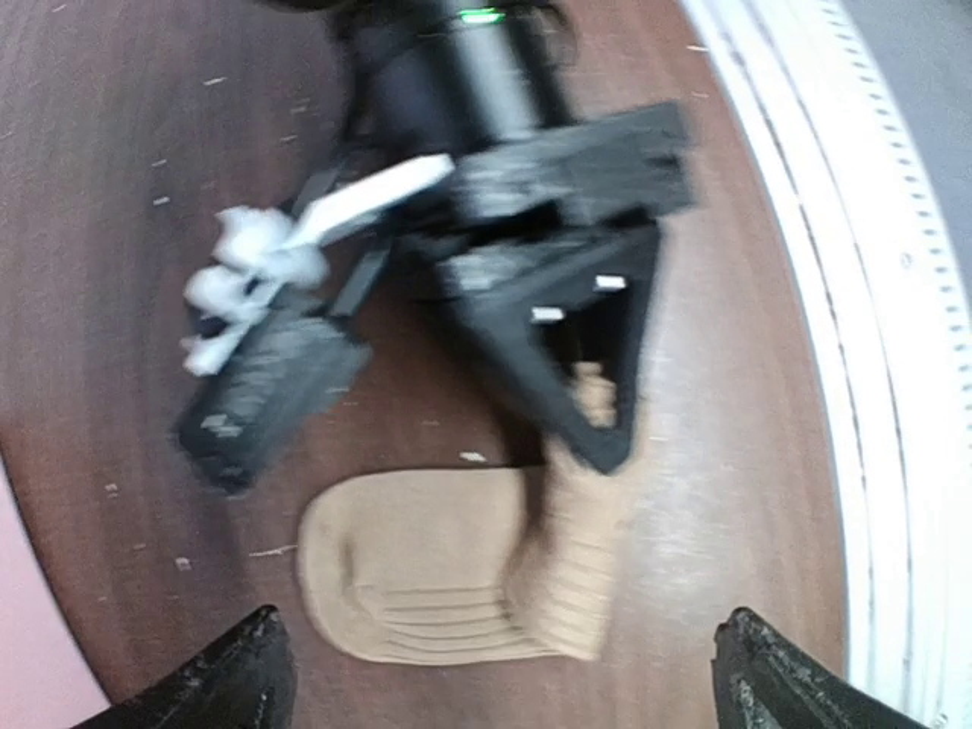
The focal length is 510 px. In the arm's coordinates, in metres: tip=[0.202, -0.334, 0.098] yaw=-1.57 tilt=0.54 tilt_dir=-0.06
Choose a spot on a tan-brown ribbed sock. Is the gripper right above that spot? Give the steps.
Tan-brown ribbed sock: pixel (419, 568)
Where the gripper would land: (494, 548)
Error right in the image ≈ -0.028 m
Error up in the image ≈ -0.008 m
Image right, in the arm's axes = (cos(yaw), sin(yaw)) = (cos(-1.57), sin(-1.57)) = (0.001, -1.000)
Image up, in the arm's axes = (-sin(yaw), cos(yaw)) = (1.000, 0.001)
Move = error right × image right + error up × image up = -0.028 × (0.001, -1.000) + (-0.008) × (1.000, 0.001) = (-0.008, 0.028) m
Goal = tip + move = (0.202, -0.334) + (-0.008, 0.028) = (0.194, -0.306) m
Distance to move = √((-0.008)² + 0.028²) = 0.029 m
Lined up (within 0.02 m)? 0.029 ≥ 0.02, so no
